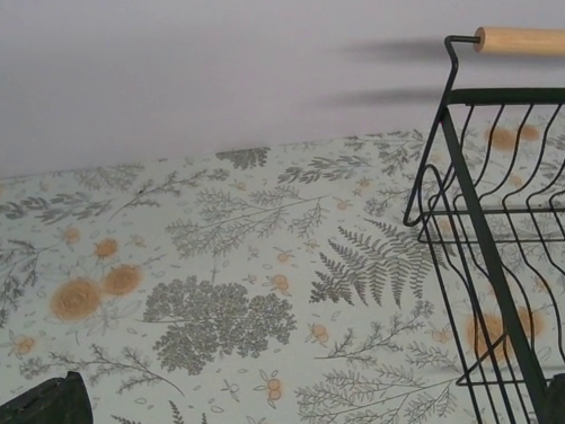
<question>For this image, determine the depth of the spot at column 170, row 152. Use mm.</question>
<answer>526</answer>
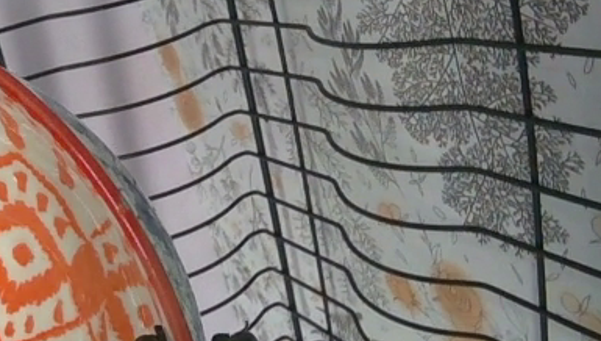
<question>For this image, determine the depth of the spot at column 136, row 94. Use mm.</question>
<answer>511</answer>
